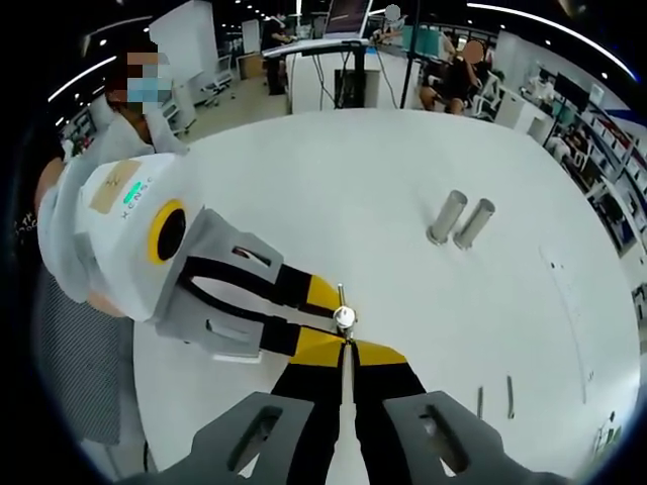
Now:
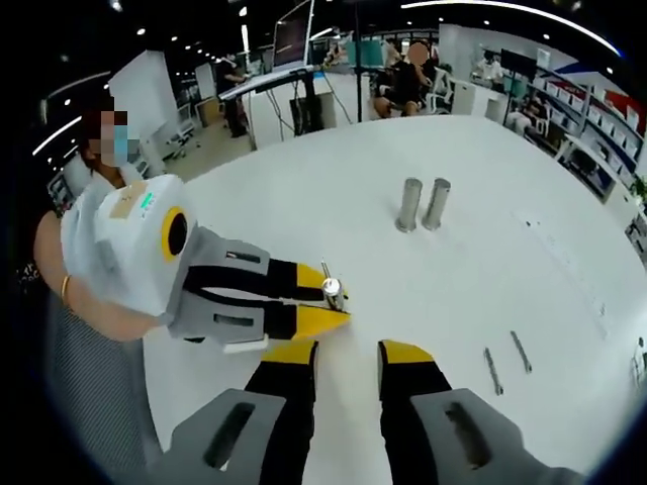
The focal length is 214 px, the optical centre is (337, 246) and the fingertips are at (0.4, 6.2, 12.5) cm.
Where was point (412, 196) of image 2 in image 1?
[454, 209]
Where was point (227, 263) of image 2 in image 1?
[232, 260]
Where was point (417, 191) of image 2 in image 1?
[459, 206]
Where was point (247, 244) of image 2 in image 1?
[259, 240]
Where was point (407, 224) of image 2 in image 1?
[439, 237]
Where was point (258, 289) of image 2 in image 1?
[262, 295]
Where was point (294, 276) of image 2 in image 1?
[306, 290]
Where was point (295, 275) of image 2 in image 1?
[307, 289]
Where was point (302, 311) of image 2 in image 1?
[306, 333]
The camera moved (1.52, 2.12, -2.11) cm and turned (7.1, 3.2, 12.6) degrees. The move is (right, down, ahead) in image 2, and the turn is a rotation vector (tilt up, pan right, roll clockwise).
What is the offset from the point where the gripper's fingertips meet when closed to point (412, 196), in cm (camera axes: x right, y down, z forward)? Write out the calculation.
Match in image 1: (454, 209)
Lens distortion: too large to triangulate
Estimated depth ≈ 21.6 cm
Right of the camera ≈ 8.1 cm
Down from the camera ≈ -5.4 cm
From the fingertips = (right, down, depth) − fingertips = (8.1, -5.4, 21.6) − (0.4, 6.2, 12.5) = (7.7, -11.6, 9.1) cm
Between the fingers? no
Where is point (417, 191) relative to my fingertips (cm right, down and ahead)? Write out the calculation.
Match in image 1: (459, 206)
Lens distortion: too large to triangulate
Estimated depth ≈ 21.1 cm
Right of the camera ≈ 8.4 cm
Down from the camera ≈ -5.8 cm
From the fingertips = (right, down, depth) − fingertips = (8.4, -5.8, 21.1) − (0.4, 6.2, 12.5) = (8.0, -12.0, 8.6) cm
Between the fingers? no
